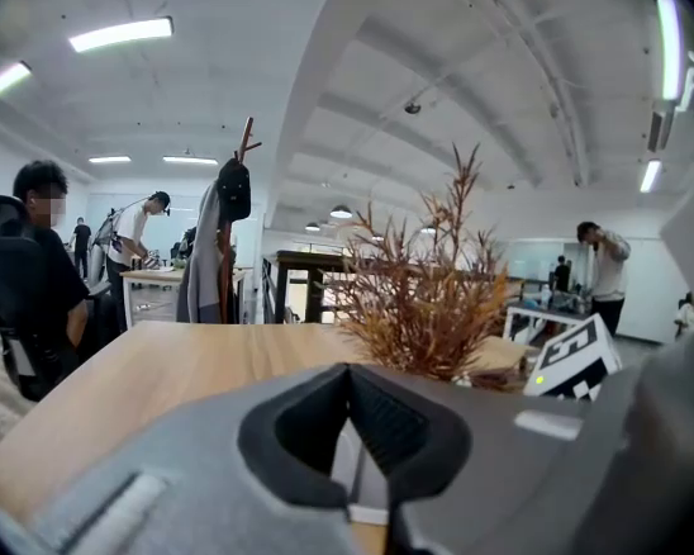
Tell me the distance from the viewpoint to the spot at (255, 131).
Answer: 2935 millimeters
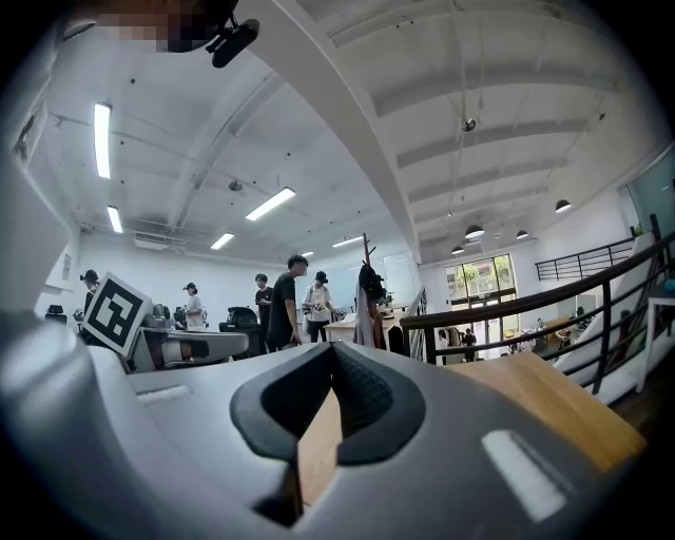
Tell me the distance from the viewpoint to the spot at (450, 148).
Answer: 2139 millimeters
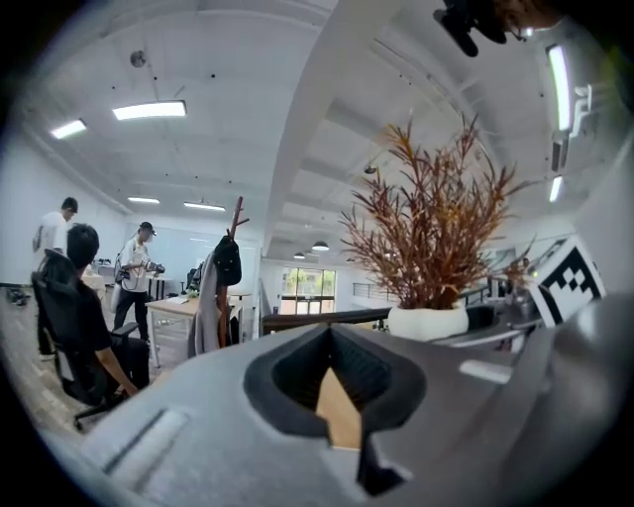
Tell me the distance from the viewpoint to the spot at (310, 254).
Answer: 6209 millimeters
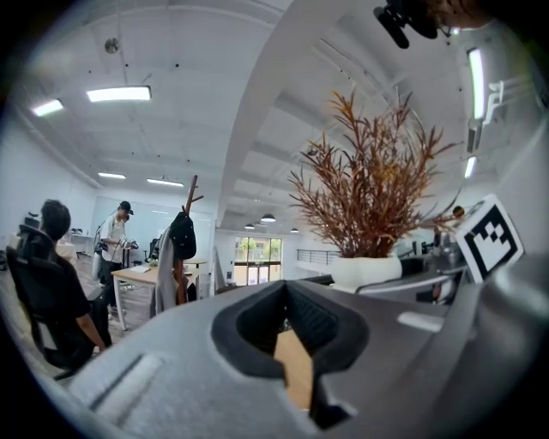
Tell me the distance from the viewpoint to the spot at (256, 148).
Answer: 2838 millimeters
